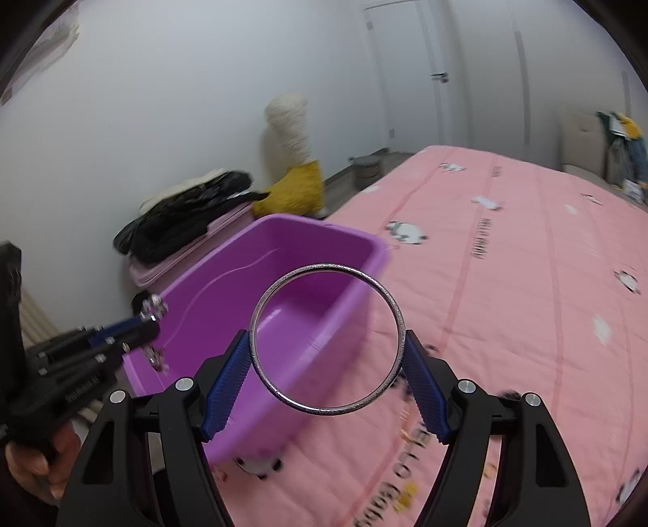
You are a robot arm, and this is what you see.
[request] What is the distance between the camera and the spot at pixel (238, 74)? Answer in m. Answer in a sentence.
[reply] From where the picture was taken, the spot at pixel (238, 74) is about 1.197m away.
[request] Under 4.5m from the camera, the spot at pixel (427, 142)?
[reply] Yes.
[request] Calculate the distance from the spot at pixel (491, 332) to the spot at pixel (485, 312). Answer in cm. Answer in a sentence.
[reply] The spot at pixel (491, 332) and the spot at pixel (485, 312) sit about 4.6cm from each other.
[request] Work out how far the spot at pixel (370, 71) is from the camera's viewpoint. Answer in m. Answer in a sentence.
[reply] The spot at pixel (370, 71) has a depth from the camera of 2.067m.
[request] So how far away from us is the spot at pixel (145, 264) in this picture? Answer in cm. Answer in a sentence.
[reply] From the lens, the spot at pixel (145, 264) is about 89.3cm away.
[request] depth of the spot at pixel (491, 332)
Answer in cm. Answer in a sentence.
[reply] The spot at pixel (491, 332) appears at a camera distance of 36.9cm.
